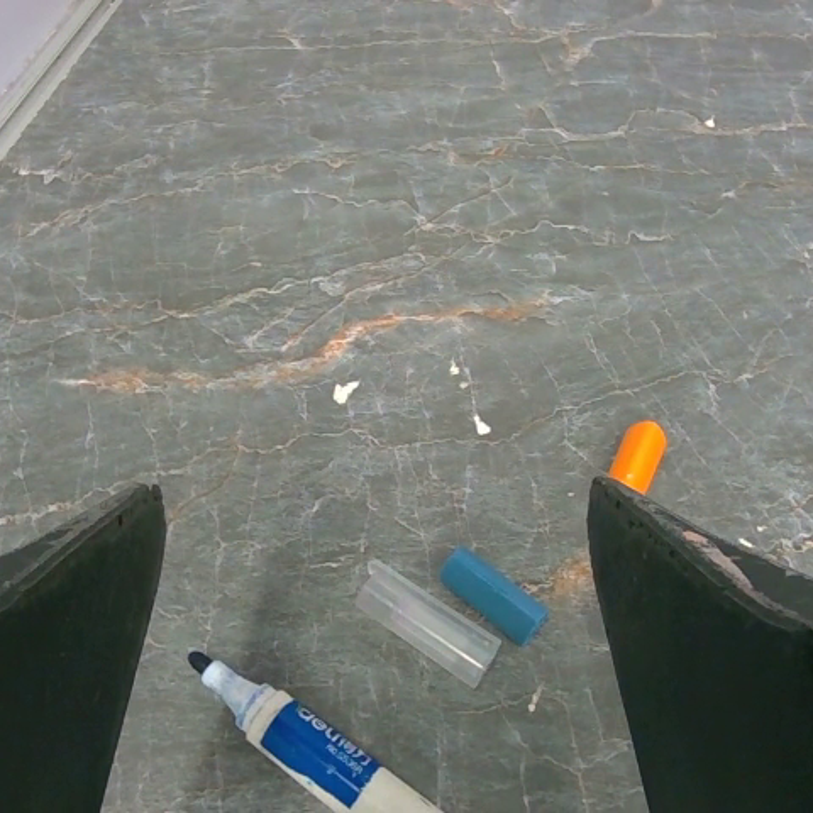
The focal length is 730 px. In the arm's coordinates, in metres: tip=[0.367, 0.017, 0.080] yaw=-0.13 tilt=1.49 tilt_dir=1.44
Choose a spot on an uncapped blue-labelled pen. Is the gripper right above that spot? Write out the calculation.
Uncapped blue-labelled pen: pixel (315, 752)
Where the gripper would land: (389, 606)
Offset right in the image ≈ -0.017 m
Offset up in the image ≈ -0.038 m
Image right, in the arm's axes = (cos(yaw), sin(yaw)) = (cos(-0.13), sin(-0.13)) = (0.992, -0.130)
Image up, in the arm's axes = (-sin(yaw), cos(yaw)) = (0.130, 0.992)
Move = offset right × image right + offset up × image up = -0.017 × (0.992, -0.130) + (-0.038) × (0.130, 0.992) = (-0.022, -0.035) m
Target = tip + move = (0.367, 0.017) + (-0.022, -0.035) = (0.345, -0.018) m
Distance to move = √((-0.022)² + (-0.035)²) = 0.041 m
Lined up (within 0.02 m)? 0.041 ≥ 0.02, so no
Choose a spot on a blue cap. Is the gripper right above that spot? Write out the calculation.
Blue cap: pixel (492, 593)
Where the gripper would land: (389, 606)
Offset right in the image ≈ 0.029 m
Offset up in the image ≈ 0.003 m
Image right, in the arm's axes = (cos(yaw), sin(yaw)) = (cos(-0.13), sin(-0.13)) = (0.992, -0.130)
Image up, in the arm's axes = (-sin(yaw), cos(yaw)) = (0.130, 0.992)
Move = offset right × image right + offset up × image up = 0.029 × (0.992, -0.130) + 0.003 × (0.130, 0.992) = (0.029, -0.001) m
Target = tip + move = (0.367, 0.017) + (0.029, -0.001) = (0.396, 0.016) m
Distance to move = √(0.029² + (-0.001)²) = 0.029 m
Lined up (within 0.02 m)? 0.029 ≥ 0.02, so no
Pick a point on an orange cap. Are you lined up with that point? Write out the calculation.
Orange cap: pixel (637, 454)
Where the gripper would land: (389, 606)
Offset right in the image ≈ 0.076 m
Offset up in the image ≈ 0.044 m
Image right, in the arm's axes = (cos(yaw), sin(yaw)) = (cos(-0.13), sin(-0.13)) = (0.992, -0.130)
Image up, in the arm's axes = (-sin(yaw), cos(yaw)) = (0.130, 0.992)
Move = offset right × image right + offset up × image up = 0.076 × (0.992, -0.130) + 0.044 × (0.130, 0.992) = (0.081, 0.034) m
Target = tip + move = (0.367, 0.017) + (0.081, 0.034) = (0.448, 0.051) m
Distance to move = √(0.081² + 0.034²) = 0.088 m
Lined up (within 0.02 m)? 0.088 ≥ 0.02, so no
